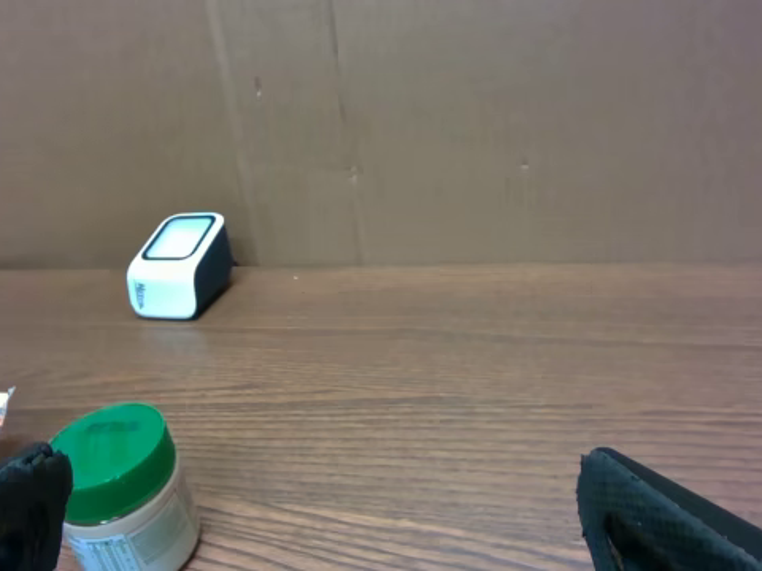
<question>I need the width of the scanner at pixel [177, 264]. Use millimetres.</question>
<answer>120 millimetres</answer>
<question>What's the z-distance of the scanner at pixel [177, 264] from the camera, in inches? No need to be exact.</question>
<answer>23 inches</answer>
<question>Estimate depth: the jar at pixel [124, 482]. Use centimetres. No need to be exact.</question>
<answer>25 centimetres</answer>
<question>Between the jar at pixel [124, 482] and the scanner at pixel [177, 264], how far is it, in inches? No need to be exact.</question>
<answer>14 inches</answer>
